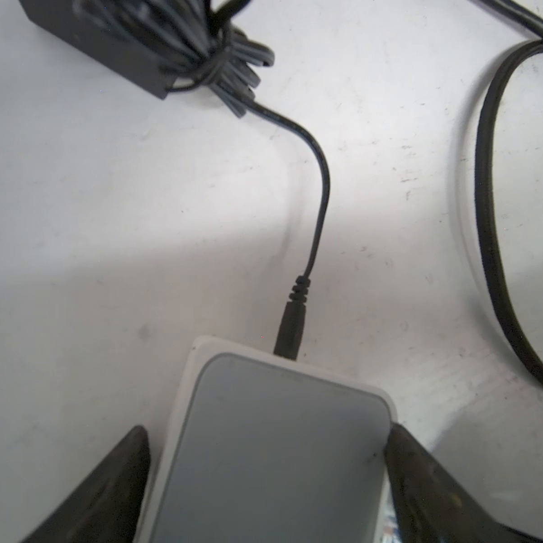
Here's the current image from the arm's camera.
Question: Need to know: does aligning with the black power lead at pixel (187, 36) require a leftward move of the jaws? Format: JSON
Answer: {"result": true}

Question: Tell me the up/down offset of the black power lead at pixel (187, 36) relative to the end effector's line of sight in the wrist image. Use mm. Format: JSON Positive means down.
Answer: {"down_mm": -99}

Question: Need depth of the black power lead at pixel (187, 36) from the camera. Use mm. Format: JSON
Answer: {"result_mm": 63}

